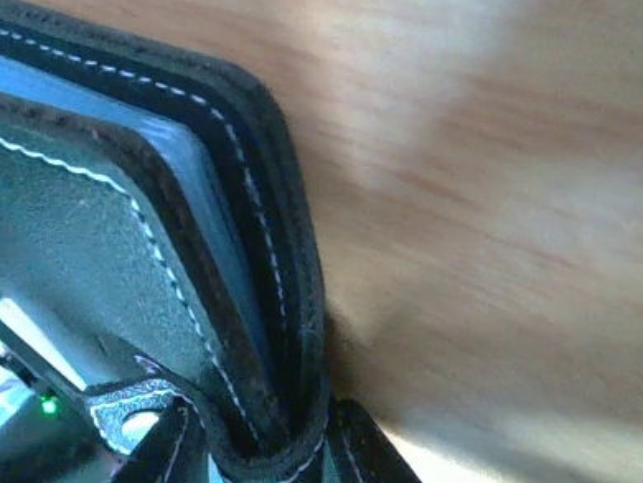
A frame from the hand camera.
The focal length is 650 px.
Operator: From the camera's point of view, is the surface at (206, 229) or the surface at (350, 393) farther away?
Robot: The surface at (350, 393).
Operator: From the camera's point of view, is the surface at (192, 88) or the surface at (475, 457) farther away?
Robot: The surface at (475, 457).
Operator: From the camera's point of view, is the surface at (178, 399) or the surface at (253, 343) farther away?
Robot: The surface at (178, 399).
Operator: I'd like the distance from the camera to the surface at (309, 470).
Robot: ~8 centimetres.
Operator: How far do you reckon the surface at (178, 399) is from the surface at (475, 457)?
Robot: ~4 centimetres.
